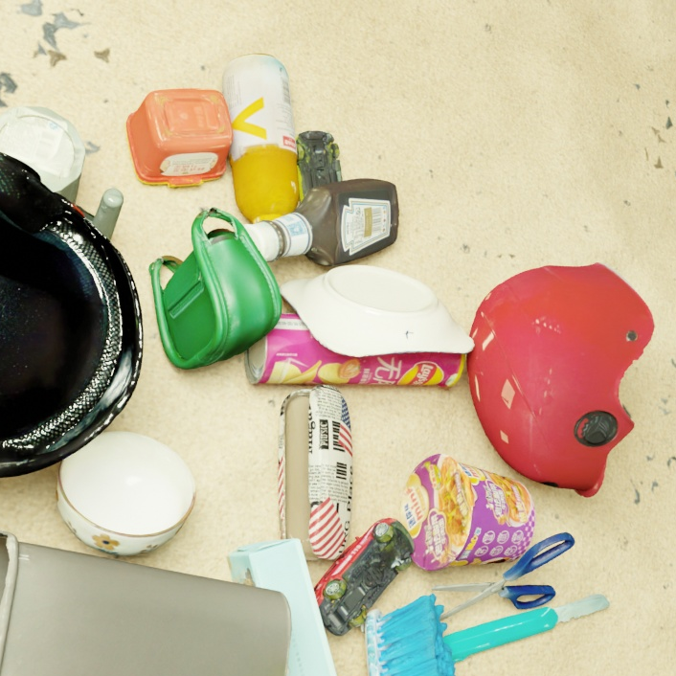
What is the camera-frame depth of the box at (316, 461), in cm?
82.0
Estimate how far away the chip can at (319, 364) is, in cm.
86.5
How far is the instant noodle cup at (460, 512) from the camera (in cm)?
86.0
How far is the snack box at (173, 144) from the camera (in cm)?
83.7
